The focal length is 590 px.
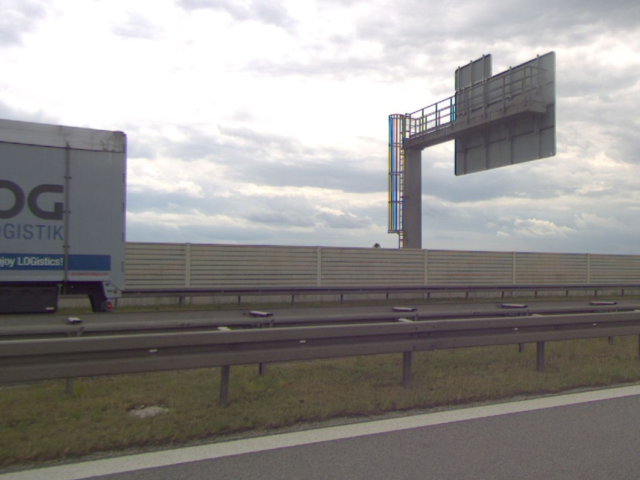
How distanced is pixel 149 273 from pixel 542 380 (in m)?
8.86

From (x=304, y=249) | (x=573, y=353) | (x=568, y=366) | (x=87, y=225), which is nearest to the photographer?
(x=568, y=366)

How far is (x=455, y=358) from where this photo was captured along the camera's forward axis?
7.70 meters

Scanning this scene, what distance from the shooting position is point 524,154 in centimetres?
2118

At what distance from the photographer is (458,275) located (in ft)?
86.3

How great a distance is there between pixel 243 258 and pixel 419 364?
16.0 meters

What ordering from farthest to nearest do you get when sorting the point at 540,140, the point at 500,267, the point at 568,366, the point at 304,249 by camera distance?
the point at 500,267
the point at 304,249
the point at 540,140
the point at 568,366

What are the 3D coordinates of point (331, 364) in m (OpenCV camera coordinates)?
(0.15, 1.49, 7.42)

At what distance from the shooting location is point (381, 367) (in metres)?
7.10

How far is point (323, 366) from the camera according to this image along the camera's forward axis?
7.21 metres

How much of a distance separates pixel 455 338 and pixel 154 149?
877cm

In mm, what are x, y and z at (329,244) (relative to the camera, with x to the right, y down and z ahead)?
(447, 157, 23991)

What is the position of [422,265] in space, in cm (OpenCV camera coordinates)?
(450, 107, 2563)

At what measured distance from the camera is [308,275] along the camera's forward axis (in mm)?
23626

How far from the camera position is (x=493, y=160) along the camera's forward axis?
22.8 meters

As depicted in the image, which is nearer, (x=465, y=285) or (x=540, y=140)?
(x=540, y=140)

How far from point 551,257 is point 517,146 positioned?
9157 mm

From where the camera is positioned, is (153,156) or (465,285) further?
(465,285)

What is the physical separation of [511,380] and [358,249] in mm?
18115

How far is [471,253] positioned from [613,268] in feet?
31.1

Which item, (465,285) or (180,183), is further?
(465,285)

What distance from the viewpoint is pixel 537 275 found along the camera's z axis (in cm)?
2814

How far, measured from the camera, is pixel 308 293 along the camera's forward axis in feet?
77.4
